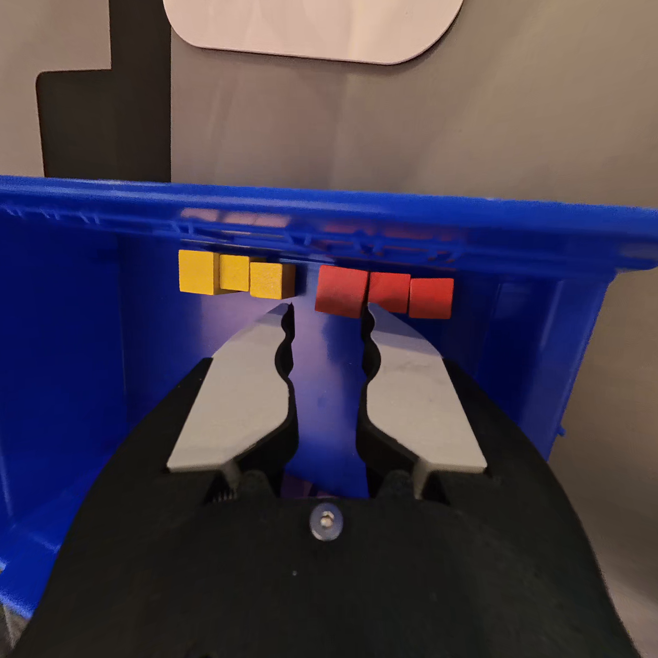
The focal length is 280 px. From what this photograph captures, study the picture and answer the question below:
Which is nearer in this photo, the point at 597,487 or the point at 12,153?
the point at 597,487

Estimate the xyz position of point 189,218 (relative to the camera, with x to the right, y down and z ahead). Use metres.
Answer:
(-0.046, -0.037, 0.092)

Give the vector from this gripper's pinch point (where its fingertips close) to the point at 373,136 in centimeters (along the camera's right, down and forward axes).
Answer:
(2.4, -9.3, 0.6)

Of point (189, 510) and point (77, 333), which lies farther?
point (77, 333)

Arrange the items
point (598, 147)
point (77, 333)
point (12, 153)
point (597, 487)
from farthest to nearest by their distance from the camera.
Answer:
point (12, 153)
point (77, 333)
point (597, 487)
point (598, 147)

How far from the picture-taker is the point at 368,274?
0.456 ft

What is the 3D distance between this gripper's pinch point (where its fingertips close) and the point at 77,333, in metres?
0.18

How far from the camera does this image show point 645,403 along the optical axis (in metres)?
0.14

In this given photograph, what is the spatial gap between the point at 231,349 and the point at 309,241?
0.05 metres

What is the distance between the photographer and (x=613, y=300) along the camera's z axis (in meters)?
0.13

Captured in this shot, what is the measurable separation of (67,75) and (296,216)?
0.859ft

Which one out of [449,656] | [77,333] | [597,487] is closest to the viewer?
[449,656]

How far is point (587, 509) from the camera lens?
0.16 metres

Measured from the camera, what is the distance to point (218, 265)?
0.534 ft

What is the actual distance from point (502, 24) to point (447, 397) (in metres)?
0.17

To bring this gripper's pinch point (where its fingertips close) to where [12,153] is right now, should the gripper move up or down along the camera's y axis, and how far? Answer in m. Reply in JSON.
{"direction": "up", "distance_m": 0.131}

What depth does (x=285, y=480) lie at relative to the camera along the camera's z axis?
0.20m

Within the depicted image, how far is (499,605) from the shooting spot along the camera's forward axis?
1.57 inches

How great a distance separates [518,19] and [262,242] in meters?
0.15

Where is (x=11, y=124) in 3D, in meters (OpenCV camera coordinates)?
(-0.249, -0.160, 0.216)

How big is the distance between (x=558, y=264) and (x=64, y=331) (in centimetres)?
27.0

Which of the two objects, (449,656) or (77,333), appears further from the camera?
(77,333)

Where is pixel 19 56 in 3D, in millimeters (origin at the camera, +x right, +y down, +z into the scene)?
(-226, -199, 201)

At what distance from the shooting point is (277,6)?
14.6 cm

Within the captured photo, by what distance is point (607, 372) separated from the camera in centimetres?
14.1

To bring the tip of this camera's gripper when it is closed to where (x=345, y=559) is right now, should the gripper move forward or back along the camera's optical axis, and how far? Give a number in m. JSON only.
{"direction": "back", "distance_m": 0.098}

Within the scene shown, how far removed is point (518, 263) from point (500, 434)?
53 millimetres
